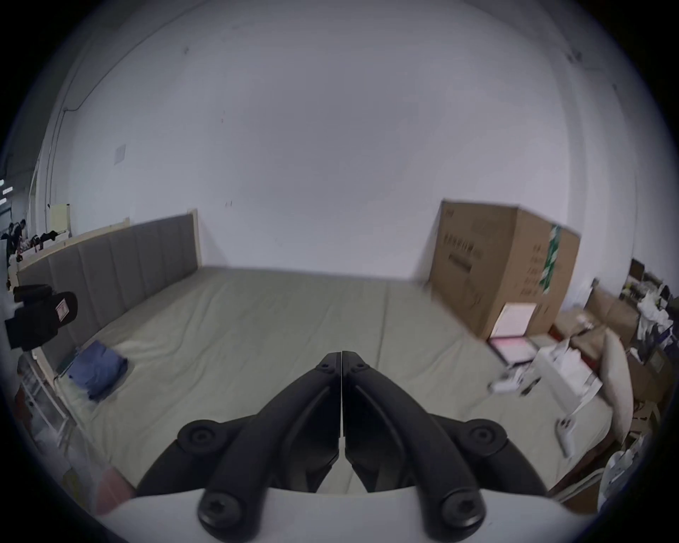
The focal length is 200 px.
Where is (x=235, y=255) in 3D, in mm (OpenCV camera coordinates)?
(-652, -102, 1149)

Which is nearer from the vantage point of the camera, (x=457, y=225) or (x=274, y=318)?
(x=274, y=318)

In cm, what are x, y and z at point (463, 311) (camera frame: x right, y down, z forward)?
(53.7, 17.1, 75.6)

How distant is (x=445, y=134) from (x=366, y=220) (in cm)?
71.5

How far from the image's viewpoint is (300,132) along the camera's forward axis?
0.906 m

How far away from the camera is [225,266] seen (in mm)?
1149

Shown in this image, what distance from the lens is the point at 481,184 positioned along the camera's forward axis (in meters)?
0.948

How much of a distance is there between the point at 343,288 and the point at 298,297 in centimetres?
23.4

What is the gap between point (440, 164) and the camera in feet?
3.084

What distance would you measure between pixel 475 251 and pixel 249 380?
903mm

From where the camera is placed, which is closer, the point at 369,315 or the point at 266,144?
the point at 369,315

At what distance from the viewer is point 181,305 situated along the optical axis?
66.7 centimetres

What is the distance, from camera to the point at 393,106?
32.79 inches

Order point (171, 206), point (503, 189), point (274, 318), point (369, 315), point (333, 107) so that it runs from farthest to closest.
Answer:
point (171, 206) > point (503, 189) > point (333, 107) > point (369, 315) > point (274, 318)

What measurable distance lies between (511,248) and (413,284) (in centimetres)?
62.7

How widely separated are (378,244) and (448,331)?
2.018ft

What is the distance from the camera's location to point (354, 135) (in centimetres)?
90.9

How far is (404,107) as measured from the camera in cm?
83.2

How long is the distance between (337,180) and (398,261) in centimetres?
57.4

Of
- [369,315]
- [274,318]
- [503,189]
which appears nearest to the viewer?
[274,318]

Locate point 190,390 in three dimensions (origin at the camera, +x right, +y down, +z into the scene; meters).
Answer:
(-0.357, 0.282, 0.336)

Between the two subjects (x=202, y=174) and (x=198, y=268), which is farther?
(x=198, y=268)

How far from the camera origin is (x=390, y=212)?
1050 mm
